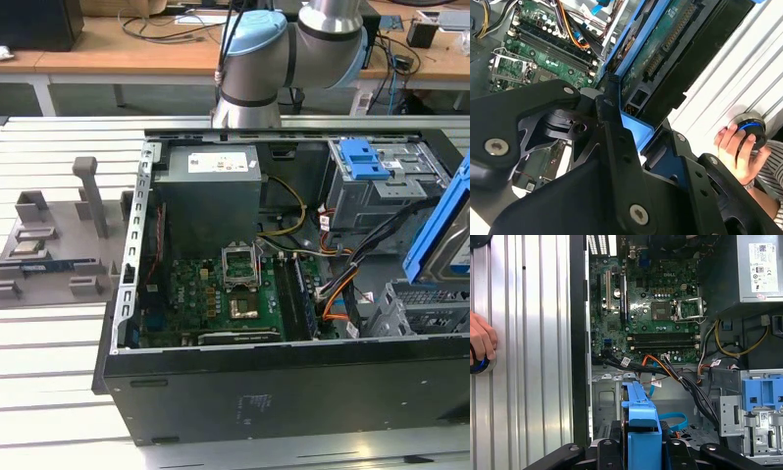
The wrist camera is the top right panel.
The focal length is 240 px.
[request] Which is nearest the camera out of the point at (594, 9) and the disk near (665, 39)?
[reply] disk near (665, 39)
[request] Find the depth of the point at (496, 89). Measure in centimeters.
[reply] 45.6
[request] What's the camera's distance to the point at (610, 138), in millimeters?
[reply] 91
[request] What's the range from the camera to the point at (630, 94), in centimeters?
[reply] 13.4
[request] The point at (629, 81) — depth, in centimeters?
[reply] 14.8
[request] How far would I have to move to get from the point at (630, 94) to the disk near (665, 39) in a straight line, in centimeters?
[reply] 3.5
